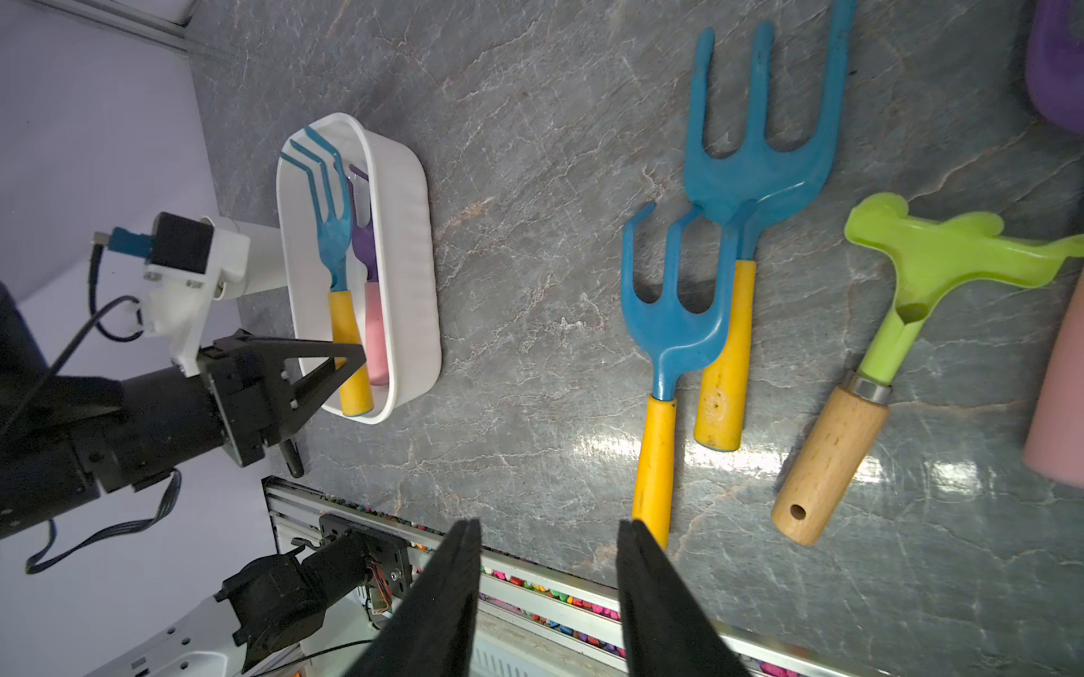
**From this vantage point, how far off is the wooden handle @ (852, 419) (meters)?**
0.18 m.

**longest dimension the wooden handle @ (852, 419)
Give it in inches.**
3 in.

